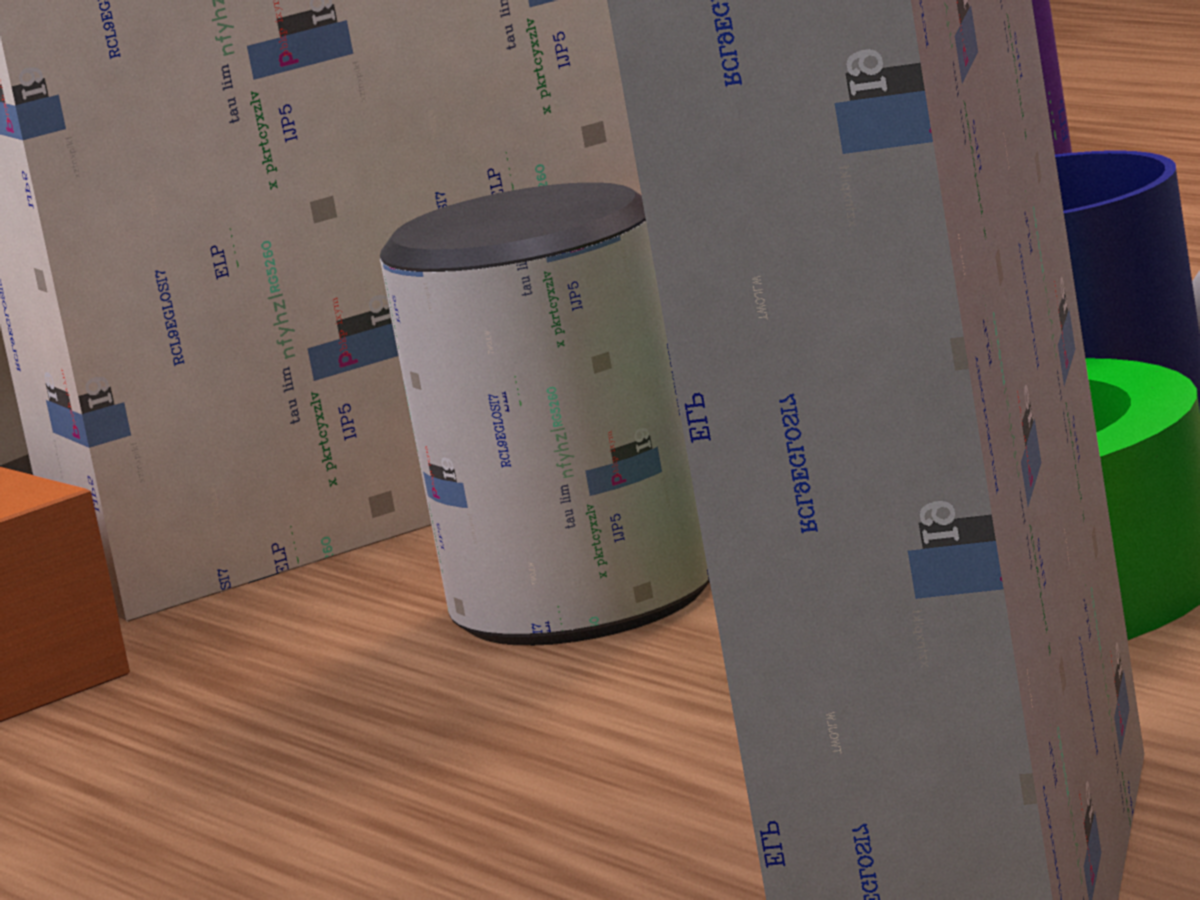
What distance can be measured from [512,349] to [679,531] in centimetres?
7.1

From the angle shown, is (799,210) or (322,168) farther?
(322,168)

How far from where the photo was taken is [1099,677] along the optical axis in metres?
0.899

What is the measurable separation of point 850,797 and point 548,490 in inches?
12.91

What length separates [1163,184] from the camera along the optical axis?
3.757ft

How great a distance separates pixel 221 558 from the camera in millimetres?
1224

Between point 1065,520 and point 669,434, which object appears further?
point 669,434

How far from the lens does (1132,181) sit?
1.187 metres

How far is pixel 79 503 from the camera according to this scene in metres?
1.149

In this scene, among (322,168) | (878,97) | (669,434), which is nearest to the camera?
(878,97)

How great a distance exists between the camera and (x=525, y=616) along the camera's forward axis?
1120 mm

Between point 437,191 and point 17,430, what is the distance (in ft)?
0.743

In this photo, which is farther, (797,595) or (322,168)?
(322,168)

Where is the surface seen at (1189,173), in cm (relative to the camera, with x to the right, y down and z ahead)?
(21.3, -10.0, 152.6)

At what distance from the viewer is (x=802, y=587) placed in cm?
77.9

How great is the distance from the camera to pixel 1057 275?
2.980 ft

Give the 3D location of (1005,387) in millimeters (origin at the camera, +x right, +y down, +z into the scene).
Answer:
(77, -12, 806)

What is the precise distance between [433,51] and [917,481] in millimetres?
489

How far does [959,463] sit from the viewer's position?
0.767m

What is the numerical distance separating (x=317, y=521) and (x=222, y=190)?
10.3 cm

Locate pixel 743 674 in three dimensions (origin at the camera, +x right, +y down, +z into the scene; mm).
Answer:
(27, 42, 787)

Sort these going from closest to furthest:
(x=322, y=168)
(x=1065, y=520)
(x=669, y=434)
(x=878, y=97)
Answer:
(x=878, y=97) → (x=1065, y=520) → (x=669, y=434) → (x=322, y=168)

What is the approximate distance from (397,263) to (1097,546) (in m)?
0.257
